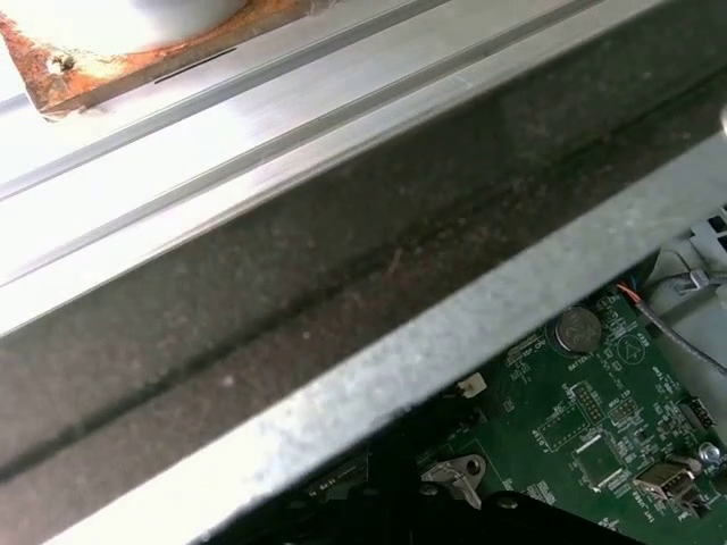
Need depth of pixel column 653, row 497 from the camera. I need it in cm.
17.8
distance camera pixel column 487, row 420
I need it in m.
0.178
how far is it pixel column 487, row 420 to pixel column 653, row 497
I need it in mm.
73
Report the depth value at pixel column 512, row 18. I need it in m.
0.243
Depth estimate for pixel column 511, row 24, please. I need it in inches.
9.5
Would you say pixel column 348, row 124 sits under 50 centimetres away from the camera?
Yes.
